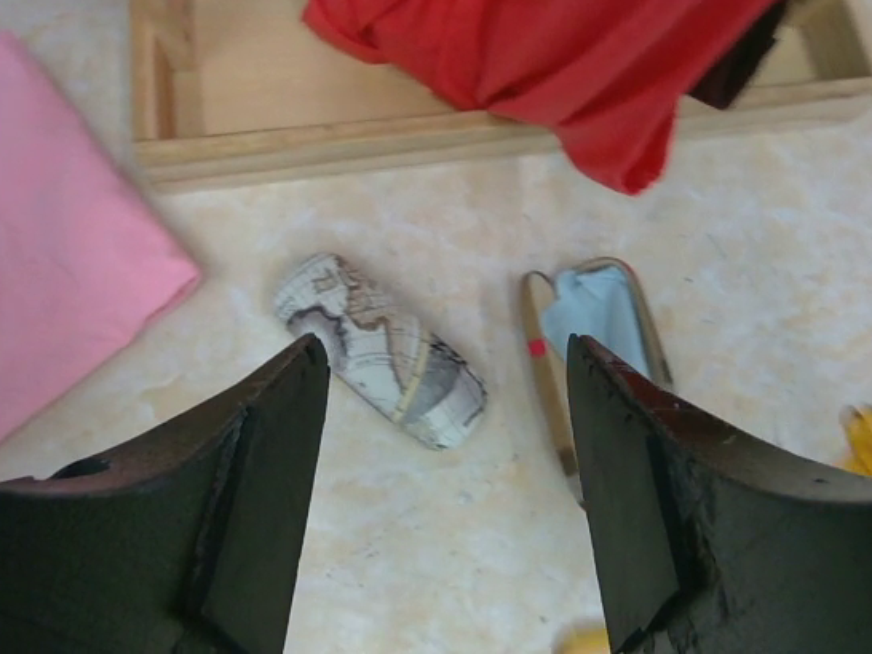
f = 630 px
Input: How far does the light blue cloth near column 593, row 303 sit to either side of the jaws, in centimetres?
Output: Should be 10.1 cm right.
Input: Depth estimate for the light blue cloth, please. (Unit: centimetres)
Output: That's 43.5 cm.
